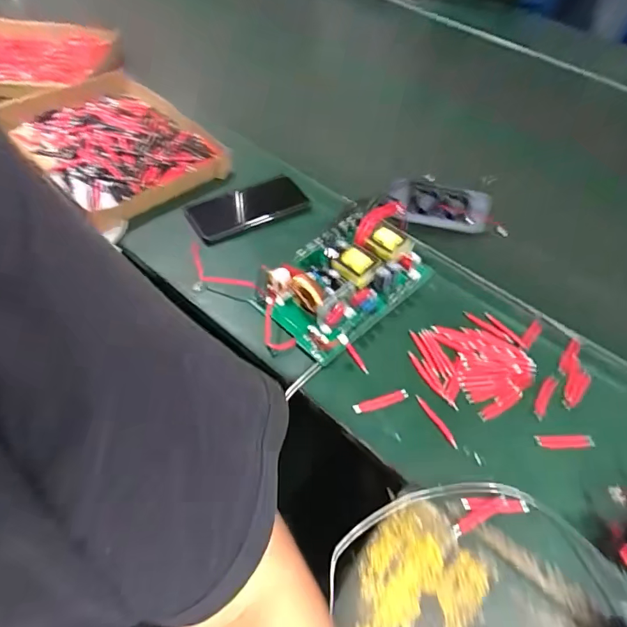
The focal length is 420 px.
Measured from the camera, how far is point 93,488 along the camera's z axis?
137mm

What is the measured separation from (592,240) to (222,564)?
4.712ft

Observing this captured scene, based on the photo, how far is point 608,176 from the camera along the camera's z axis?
3.976 ft

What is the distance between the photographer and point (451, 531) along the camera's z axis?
37.3 centimetres

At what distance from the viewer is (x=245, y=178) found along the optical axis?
64.2cm

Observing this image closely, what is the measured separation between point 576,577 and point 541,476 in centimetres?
8.2

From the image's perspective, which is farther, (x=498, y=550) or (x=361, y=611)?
(x=498, y=550)

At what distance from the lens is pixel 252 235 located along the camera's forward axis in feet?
1.937

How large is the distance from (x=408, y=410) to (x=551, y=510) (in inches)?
5.98

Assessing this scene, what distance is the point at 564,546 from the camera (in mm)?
372

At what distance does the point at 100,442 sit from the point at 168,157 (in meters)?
0.589

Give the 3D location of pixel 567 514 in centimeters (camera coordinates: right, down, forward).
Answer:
(22.9, 18.2, 38.4)

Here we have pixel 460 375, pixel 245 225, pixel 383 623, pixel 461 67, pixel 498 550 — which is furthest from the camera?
pixel 461 67

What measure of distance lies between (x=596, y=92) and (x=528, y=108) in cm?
18.4

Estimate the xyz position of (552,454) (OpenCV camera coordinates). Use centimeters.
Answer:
(23.6, 14.0, 42.0)

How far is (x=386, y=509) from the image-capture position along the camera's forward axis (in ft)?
1.234

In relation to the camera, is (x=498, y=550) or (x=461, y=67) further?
(x=461, y=67)

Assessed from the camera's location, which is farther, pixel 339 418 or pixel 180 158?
pixel 180 158

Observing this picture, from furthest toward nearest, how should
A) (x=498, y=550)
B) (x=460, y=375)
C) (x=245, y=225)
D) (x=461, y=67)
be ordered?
(x=461, y=67), (x=245, y=225), (x=460, y=375), (x=498, y=550)

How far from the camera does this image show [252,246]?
59.1cm

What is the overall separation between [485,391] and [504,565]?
0.163 meters

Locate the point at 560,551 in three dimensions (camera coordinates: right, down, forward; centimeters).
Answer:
(21.5, 20.8, 37.0)

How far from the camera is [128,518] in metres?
0.154
